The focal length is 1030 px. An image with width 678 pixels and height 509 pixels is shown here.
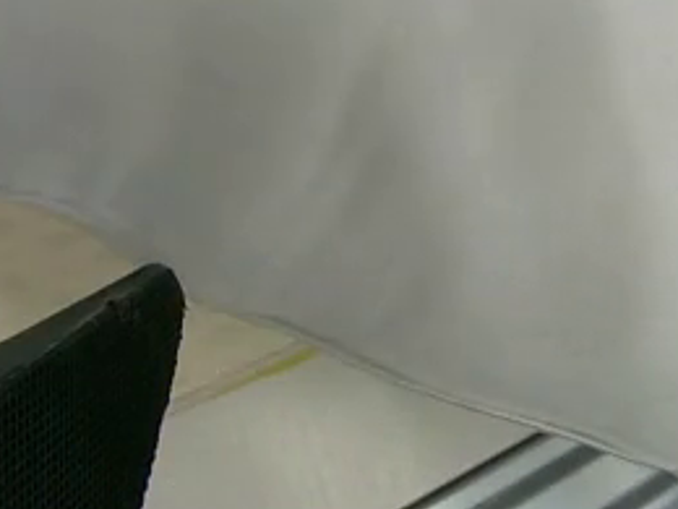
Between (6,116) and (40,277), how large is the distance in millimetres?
119

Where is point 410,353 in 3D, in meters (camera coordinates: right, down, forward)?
(0.016, 0.021, 0.225)

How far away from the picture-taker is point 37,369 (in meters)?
0.109

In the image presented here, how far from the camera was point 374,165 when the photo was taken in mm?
209

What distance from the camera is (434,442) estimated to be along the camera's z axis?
0.428 m

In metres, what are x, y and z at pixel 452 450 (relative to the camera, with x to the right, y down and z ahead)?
(0.048, 0.080, 0.430)

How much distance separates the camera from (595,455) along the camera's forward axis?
0.450 meters

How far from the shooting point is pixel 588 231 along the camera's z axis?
0.211 meters

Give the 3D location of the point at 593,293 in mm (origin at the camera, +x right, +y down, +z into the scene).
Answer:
(54, 8, 215)

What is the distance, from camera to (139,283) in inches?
5.56

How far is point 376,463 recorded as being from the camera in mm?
420

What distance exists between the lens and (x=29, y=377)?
108 millimetres

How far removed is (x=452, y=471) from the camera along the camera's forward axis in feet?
1.408
